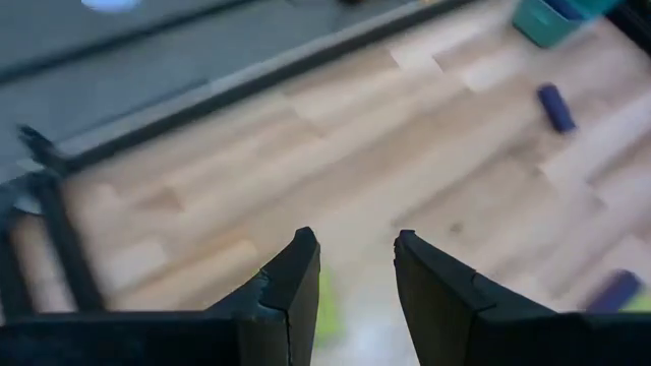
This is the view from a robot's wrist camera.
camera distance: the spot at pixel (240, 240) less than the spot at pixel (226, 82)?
Yes.
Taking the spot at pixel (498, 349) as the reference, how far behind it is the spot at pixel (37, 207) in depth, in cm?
28.6 centimeters.
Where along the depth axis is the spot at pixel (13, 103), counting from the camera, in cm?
129.7 centimeters.
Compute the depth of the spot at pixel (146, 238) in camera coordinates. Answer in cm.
35.5 centimeters.
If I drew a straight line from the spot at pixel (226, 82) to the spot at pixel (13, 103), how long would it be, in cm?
143.4 centimeters.
